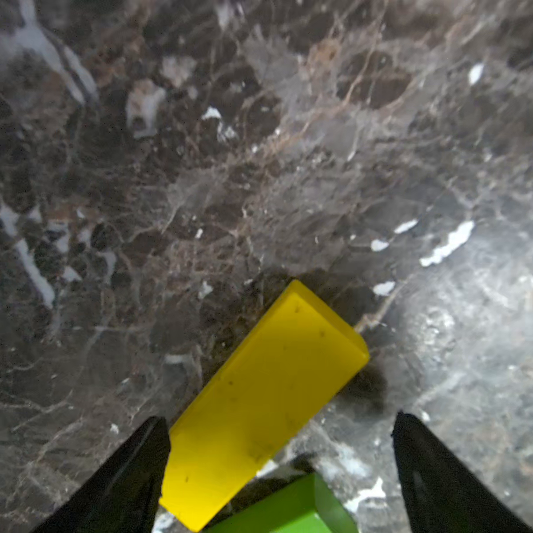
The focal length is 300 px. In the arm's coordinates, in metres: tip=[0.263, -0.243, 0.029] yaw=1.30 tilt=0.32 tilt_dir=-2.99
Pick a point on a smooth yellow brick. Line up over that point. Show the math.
Smooth yellow brick: pixel (262, 400)
Going straight down, the gripper lands at: (276, 427)
Gap right in the image ≈ -0.004 m
Gap up in the image ≈ 0.010 m
Image right, in the arm's axes = (cos(yaw), sin(yaw)) = (cos(1.30), sin(1.30)) = (0.267, 0.964)
Image up, in the arm's axes = (-sin(yaw), cos(yaw)) = (-0.964, 0.267)
Move = gap right × image right + gap up × image up = -0.004 × (0.267, 0.964) + 0.010 × (-0.964, 0.267) = (-0.011, -0.001) m
Target = tip + move = (0.263, -0.243) + (-0.011, -0.001) = (0.252, -0.244) m
Distance to move = √((-0.011)² + (-0.001)²) = 0.011 m
Lined up already (within 0.02 m)? 0.011 < 0.02, so yes
